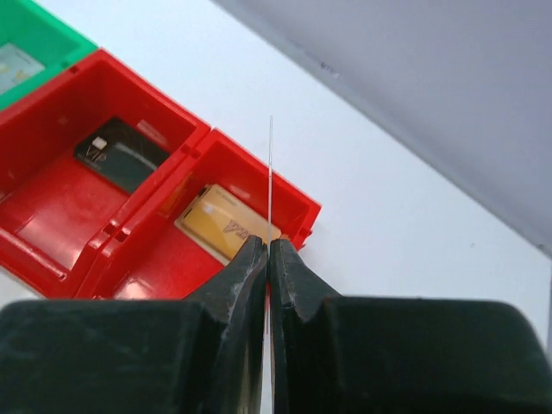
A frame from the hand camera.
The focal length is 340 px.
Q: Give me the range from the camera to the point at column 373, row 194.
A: Close to 43.5 cm.
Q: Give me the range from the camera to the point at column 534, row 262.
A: Close to 49.1 cm.
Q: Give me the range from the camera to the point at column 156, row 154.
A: Close to 34.0 cm.
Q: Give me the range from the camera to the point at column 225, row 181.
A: Close to 33.3 cm.
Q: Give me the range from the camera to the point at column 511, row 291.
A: Close to 45.2 cm.
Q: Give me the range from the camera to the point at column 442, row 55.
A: Close to 40.8 cm.
